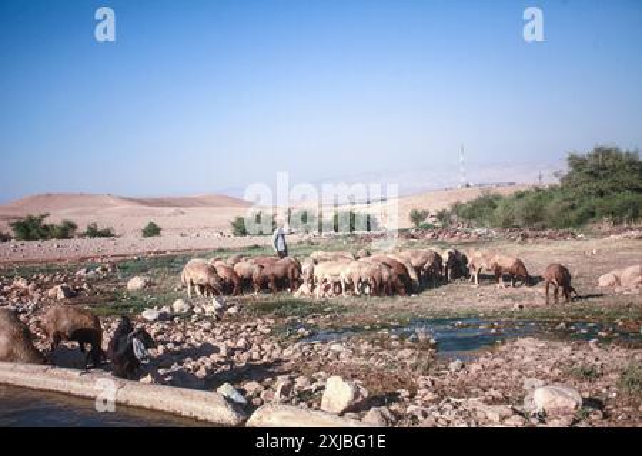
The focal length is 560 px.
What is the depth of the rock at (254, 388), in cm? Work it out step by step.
Edge pixels: (242, 387), (263, 387)
Real size ≈ 30.3 cm
Apparent size = 263 - 242 = 21 px
Depth = focal length * real size / apparent size = 560 * 30.3 / 21 = 808.0 cm
